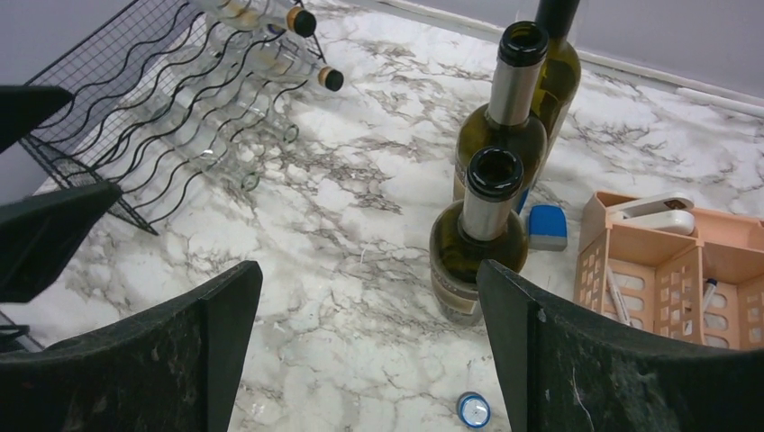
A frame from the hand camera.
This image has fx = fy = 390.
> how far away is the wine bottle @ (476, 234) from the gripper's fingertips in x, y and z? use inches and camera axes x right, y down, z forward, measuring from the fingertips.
(2.5, -0.3, 4.0)
